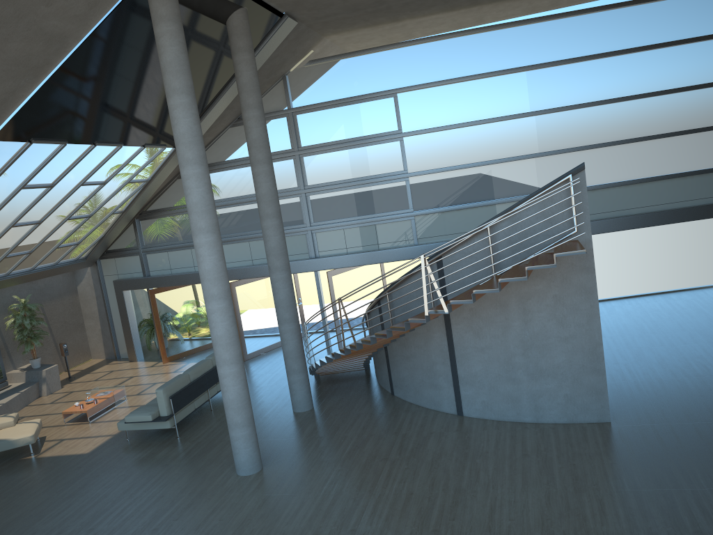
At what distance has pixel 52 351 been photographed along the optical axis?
1659 cm

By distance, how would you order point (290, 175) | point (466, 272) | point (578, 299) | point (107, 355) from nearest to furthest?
point (578, 299) < point (466, 272) < point (290, 175) < point (107, 355)

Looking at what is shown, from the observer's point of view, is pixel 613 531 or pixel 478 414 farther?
pixel 478 414

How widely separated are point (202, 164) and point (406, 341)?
4.42 m

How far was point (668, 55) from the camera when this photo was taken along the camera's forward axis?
42.8 ft

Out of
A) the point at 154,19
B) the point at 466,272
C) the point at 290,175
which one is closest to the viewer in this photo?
the point at 154,19

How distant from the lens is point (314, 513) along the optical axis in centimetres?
745

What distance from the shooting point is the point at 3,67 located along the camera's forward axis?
305 inches

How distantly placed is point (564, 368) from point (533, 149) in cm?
632

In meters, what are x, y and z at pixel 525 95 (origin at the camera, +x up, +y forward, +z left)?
(3.73, 13.37, -3.66)

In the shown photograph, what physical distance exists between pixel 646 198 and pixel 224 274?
9669mm

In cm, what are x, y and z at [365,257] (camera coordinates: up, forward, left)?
(23, 1411, -20)

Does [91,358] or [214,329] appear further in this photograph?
[91,358]

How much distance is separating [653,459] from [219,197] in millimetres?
11137

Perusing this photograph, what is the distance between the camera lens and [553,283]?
337 inches

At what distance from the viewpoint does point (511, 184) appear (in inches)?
538

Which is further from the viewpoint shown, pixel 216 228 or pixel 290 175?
pixel 290 175

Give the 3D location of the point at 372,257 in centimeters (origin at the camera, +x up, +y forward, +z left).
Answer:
(23, 1407, -36)

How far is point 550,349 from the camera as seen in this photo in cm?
874

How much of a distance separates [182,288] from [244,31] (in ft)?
27.1

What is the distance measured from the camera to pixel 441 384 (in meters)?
9.86

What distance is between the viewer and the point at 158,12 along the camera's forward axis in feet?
26.1

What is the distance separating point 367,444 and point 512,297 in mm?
3035
